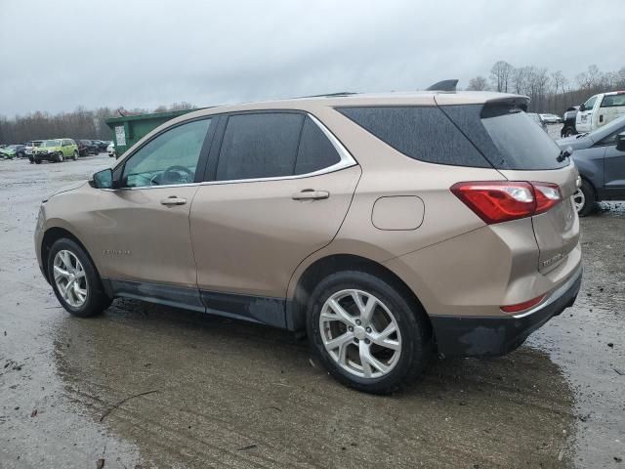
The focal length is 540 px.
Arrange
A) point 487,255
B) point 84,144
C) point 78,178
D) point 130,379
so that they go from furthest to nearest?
point 84,144 → point 78,178 → point 130,379 → point 487,255

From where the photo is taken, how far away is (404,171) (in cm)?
302

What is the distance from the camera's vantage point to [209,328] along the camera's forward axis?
4.54m

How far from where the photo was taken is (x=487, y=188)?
9.13 feet

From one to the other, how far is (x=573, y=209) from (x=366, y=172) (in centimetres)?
140

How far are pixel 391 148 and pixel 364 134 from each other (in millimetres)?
202

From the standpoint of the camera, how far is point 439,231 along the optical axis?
113 inches

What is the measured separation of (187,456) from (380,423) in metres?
1.05

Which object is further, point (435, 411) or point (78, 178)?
point (78, 178)

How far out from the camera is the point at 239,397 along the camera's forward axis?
133 inches

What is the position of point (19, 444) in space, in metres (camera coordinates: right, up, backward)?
(-1.61, -1.15, -2.98)

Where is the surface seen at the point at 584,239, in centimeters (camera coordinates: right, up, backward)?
(344, -7, -688)

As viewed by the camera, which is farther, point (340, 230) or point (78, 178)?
point (78, 178)

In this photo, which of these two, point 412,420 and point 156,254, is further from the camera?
point 156,254

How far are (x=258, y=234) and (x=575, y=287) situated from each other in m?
1.99

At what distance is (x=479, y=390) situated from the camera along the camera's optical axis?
10.9 feet

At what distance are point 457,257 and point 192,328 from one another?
2.56 m

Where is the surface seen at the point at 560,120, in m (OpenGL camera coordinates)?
(25.39, 11.67, -55.81)

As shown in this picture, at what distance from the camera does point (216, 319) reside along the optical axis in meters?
4.75

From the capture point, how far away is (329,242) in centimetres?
317

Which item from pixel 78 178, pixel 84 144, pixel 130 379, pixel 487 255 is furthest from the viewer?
pixel 84 144

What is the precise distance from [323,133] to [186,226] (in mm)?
1232

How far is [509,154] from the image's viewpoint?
115 inches
